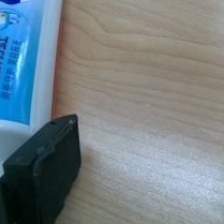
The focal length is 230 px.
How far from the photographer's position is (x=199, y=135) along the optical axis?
10.6 centimetres

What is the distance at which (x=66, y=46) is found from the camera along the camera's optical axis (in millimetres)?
146

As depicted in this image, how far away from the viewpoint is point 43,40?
0.11 metres

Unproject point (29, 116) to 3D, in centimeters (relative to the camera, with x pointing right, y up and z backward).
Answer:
(-2.9, -0.2, -8.8)

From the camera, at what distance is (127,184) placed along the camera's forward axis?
0.332 feet

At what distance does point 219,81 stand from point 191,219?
0.07 m

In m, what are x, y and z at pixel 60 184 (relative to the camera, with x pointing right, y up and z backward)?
(-0.015, -0.022, -0.073)

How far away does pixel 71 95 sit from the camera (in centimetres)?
12.8

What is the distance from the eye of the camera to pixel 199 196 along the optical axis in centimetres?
9.4

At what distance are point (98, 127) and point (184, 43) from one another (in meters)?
0.07

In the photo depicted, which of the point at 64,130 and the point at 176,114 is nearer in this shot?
the point at 64,130

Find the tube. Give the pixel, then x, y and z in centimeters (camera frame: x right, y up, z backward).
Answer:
[1, 71], at (-4.0, 1.5, -9.2)

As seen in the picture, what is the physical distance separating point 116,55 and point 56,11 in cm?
4.0

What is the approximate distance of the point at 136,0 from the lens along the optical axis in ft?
0.52

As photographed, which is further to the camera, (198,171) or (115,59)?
(115,59)

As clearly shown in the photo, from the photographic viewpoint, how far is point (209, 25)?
0.14 m

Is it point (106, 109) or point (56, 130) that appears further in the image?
point (106, 109)

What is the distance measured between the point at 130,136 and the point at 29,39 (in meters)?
0.06
